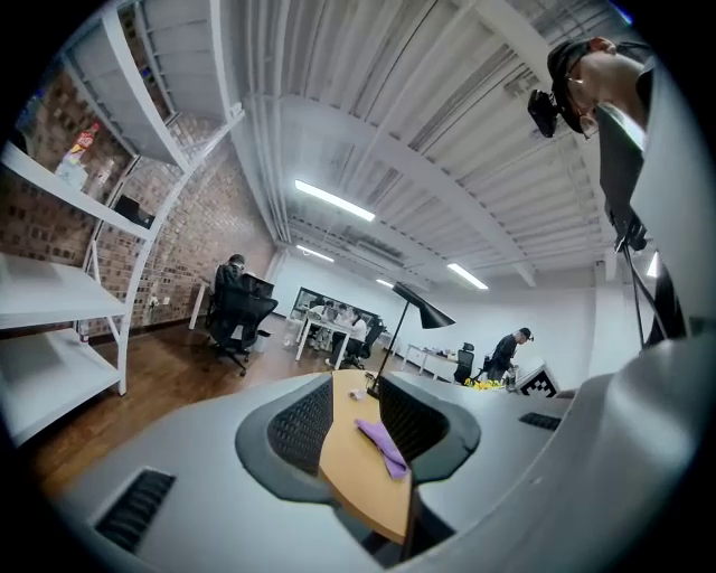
the point at 501,351 camera distance = 2.32 m
the point at 415,156 range from camera = 1.68 m
camera proximity the point at 243,204 vs the point at 417,151 = the point at 417,151
